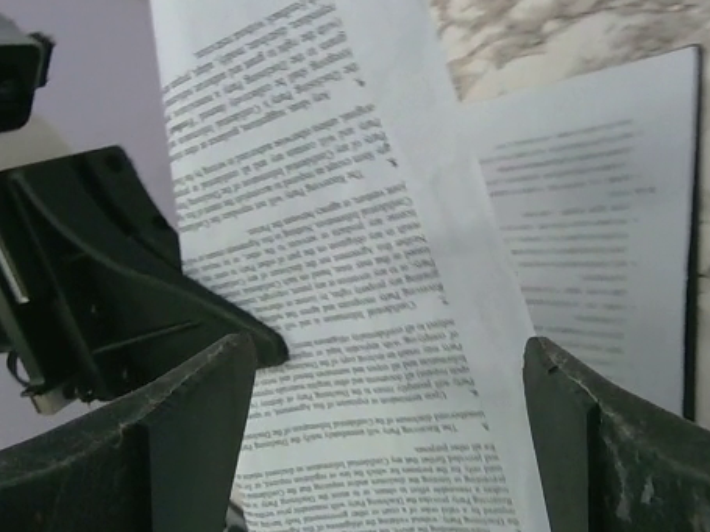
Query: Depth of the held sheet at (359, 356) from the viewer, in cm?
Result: 22.3
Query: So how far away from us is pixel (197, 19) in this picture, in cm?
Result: 20.6
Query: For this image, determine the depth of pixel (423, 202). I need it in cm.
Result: 19.2
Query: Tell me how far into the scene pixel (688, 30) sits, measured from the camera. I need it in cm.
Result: 33.8
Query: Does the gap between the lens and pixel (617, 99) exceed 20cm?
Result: yep
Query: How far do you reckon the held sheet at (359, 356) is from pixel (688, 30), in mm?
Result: 281
